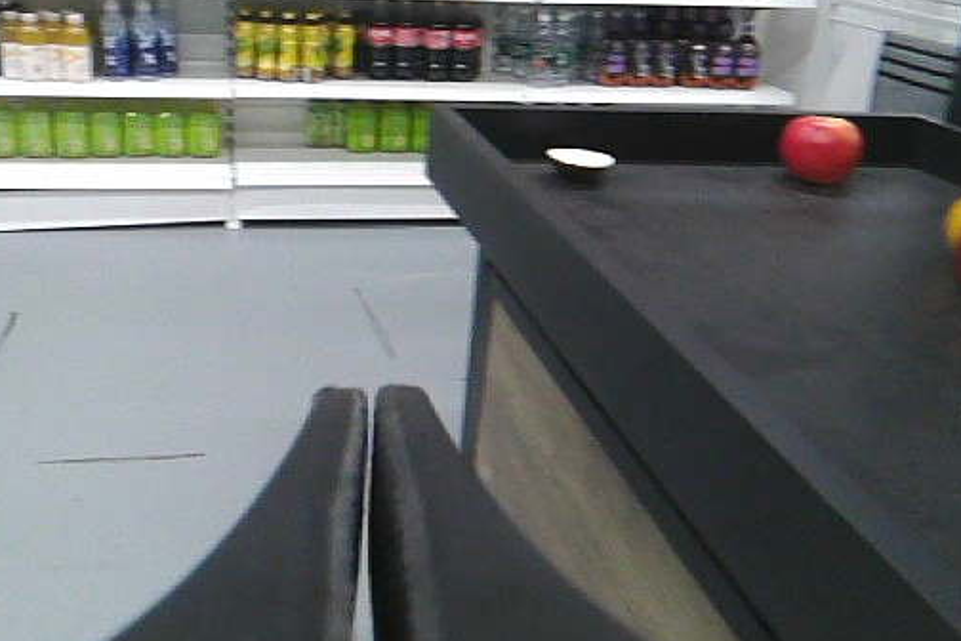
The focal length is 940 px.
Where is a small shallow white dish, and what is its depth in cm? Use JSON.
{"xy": [584, 165], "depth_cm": 91.0}
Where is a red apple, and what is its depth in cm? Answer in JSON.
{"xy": [820, 145], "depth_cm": 120.9}
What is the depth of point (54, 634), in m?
1.340
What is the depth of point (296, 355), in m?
2.181
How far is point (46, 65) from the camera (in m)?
2.633
